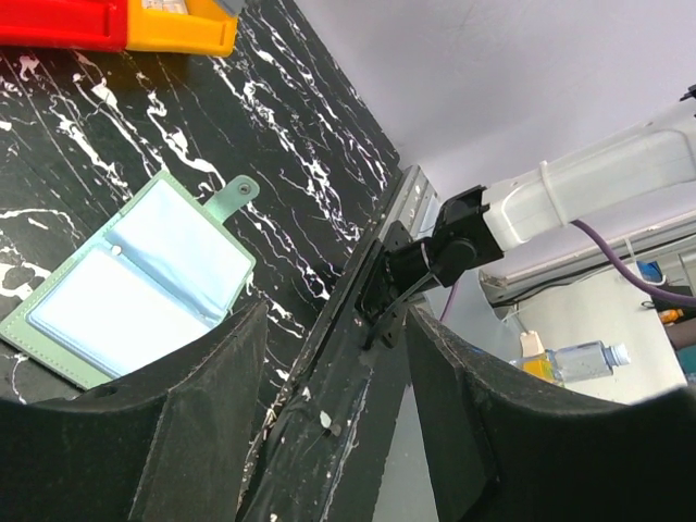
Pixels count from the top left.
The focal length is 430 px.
> A vertical line starts at the photo's centre and slides sideways. To reach a side edge without ever crossing the card holder at (158, 277), which way should it slide, left or right?
Right
> Someone sees this photo reflected in a mirror. Which half, right or left, should they look at to find the card holder at (158, 277)?
Right
